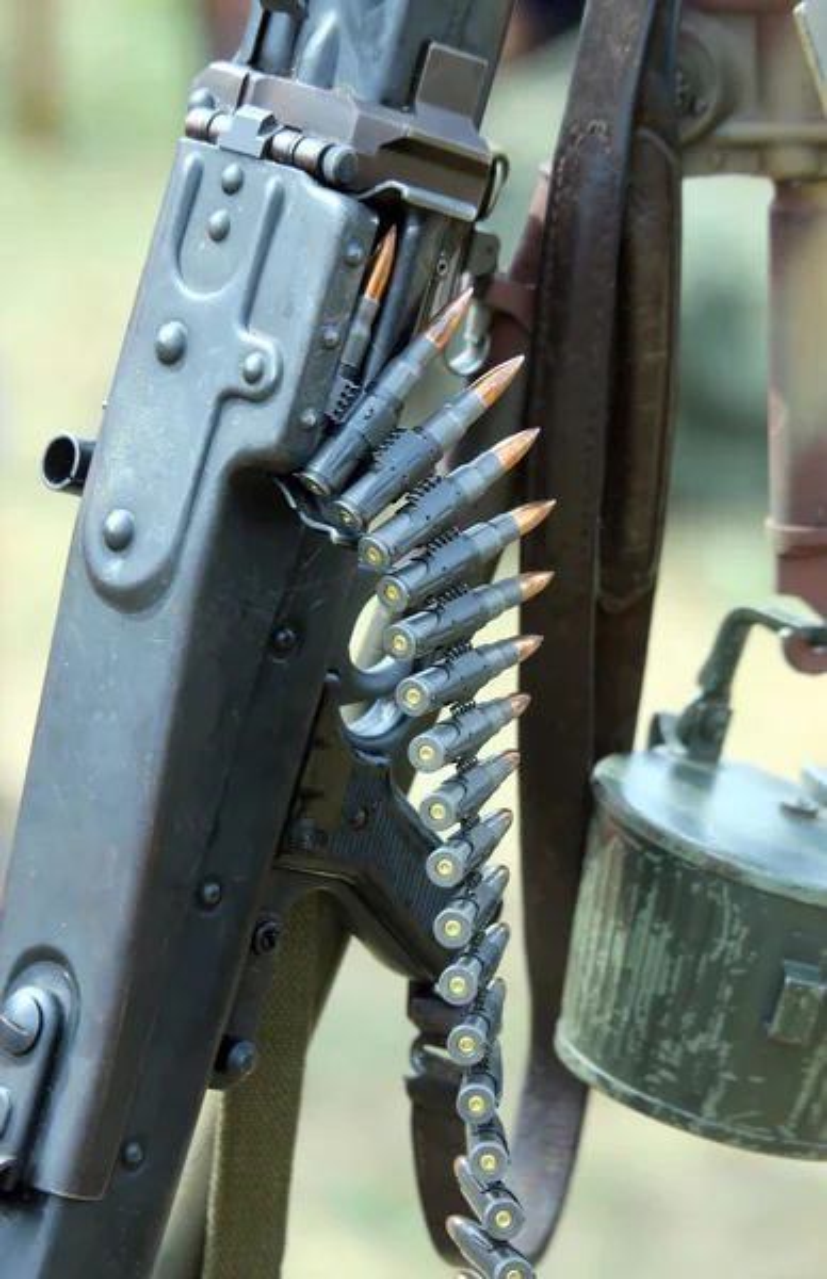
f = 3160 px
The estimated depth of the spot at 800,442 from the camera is 119 cm.
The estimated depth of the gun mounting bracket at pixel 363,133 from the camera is 96 cm.
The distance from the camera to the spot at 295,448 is 95 cm.
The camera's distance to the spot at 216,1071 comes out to 105 cm.
